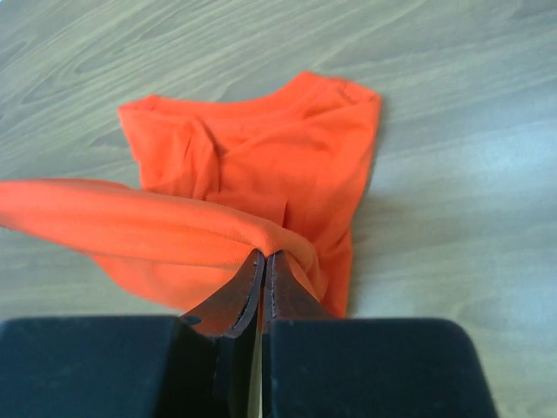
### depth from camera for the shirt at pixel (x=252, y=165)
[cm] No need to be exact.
30 centimetres

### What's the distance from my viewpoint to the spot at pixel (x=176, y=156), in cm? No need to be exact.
33 centimetres

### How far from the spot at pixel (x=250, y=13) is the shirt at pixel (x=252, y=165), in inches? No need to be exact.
5 inches

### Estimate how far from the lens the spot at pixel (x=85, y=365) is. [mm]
31 millimetres

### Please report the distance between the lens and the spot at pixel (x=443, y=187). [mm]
251 millimetres

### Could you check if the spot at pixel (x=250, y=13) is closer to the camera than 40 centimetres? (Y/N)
Y

